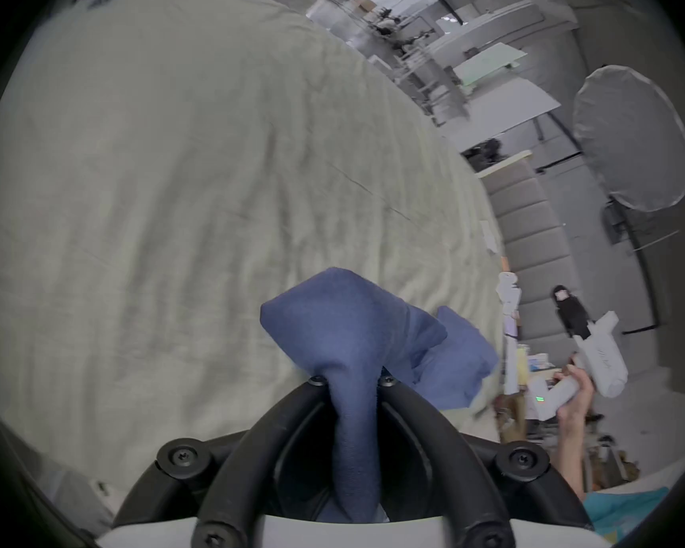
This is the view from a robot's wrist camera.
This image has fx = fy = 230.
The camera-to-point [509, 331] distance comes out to 68.7 centimeters.
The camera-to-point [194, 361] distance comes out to 13.7 centimeters.
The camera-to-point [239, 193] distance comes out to 19.1 centimeters.
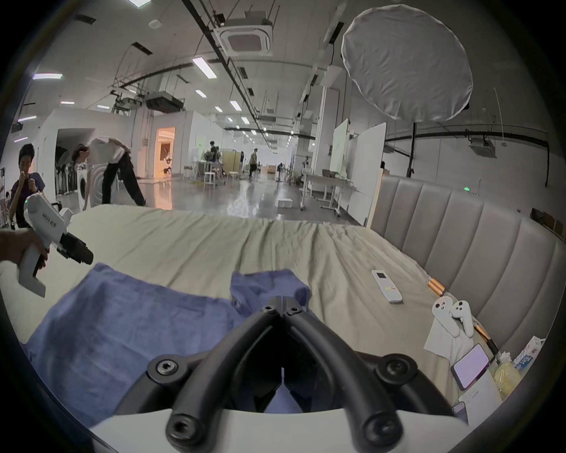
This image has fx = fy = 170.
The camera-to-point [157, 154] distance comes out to 547.1 centimeters.
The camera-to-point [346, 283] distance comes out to 42.7 centimeters.
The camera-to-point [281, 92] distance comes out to 585.2 centimeters.
